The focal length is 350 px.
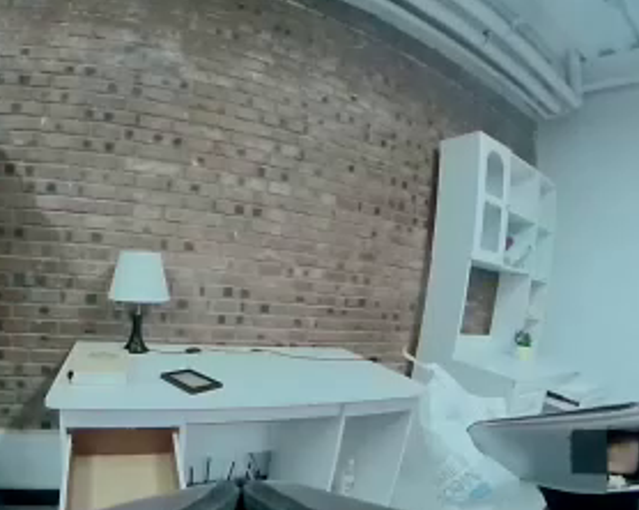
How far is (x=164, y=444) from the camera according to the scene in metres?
0.814

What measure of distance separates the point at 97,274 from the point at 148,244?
8.96 inches

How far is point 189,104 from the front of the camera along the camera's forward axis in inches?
51.90

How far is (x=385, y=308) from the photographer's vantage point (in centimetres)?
190.5

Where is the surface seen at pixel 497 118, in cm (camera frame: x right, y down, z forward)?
(130.8, -100.6, 250.0)

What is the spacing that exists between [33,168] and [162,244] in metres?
0.570

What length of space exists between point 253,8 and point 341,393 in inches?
65.79

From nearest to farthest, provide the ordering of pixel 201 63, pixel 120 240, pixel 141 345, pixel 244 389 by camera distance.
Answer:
pixel 244 389
pixel 141 345
pixel 120 240
pixel 201 63

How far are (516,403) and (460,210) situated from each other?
992 millimetres

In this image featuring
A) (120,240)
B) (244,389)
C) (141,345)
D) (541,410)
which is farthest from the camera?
(541,410)

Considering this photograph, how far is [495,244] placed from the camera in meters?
1.926

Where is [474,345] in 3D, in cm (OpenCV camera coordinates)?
(96.1, 52.1, 207.1)

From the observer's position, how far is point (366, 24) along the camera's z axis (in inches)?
72.11

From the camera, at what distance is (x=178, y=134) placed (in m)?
1.293

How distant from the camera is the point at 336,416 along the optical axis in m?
1.044

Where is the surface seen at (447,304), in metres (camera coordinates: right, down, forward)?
(0.685, 0.248, 1.865)

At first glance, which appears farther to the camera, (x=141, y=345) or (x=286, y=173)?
(x=286, y=173)

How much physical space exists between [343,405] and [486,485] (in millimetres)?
934

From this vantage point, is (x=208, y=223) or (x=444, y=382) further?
(x=208, y=223)

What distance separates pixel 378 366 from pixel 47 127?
1.605 meters

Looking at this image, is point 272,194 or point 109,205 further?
point 272,194

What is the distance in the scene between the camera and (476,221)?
1.806m

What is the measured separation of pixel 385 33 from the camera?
6.242ft
